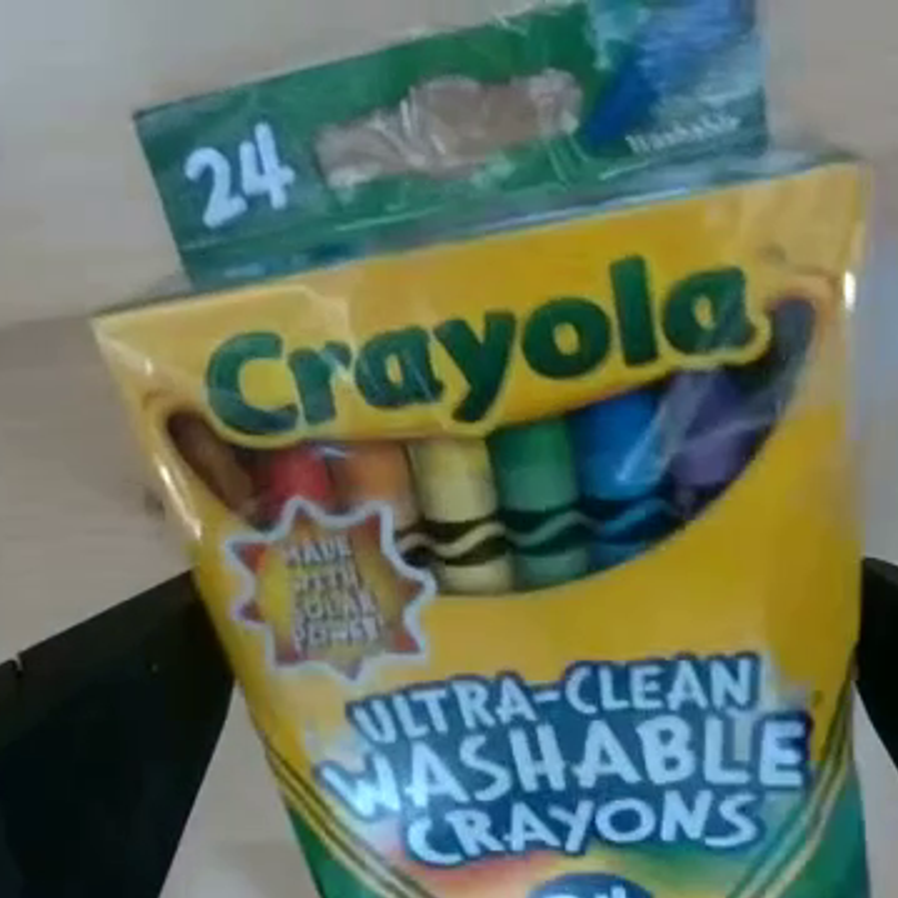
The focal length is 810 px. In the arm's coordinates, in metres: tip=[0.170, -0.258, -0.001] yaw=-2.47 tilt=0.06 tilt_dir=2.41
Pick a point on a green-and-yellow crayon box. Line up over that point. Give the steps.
Green-and-yellow crayon box: pixel (521, 576)
Where the gripper would land: (527, 600)
Gap right in the image ≈ -0.003 m
Gap up in the image ≈ 0.017 m
Image right, in the arm's axes = (cos(yaw), sin(yaw)) = (cos(-2.47), sin(-2.47)) = (-0.783, -0.622)
Image up, in the arm's axes = (-sin(yaw), cos(yaw)) = (0.622, -0.783)
Move = gap right × image right + gap up × image up = -0.003 × (-0.783, -0.622) + 0.017 × (0.622, -0.783) = (0.013, -0.011) m
Goal = tip + move = (0.170, -0.258) + (0.013, -0.011) = (0.183, -0.269) m
Length of the move = √(0.013² + (-0.011)²) = 0.017 m
Lined up already (within 0.02 m)? 0.017 < 0.02, so yes
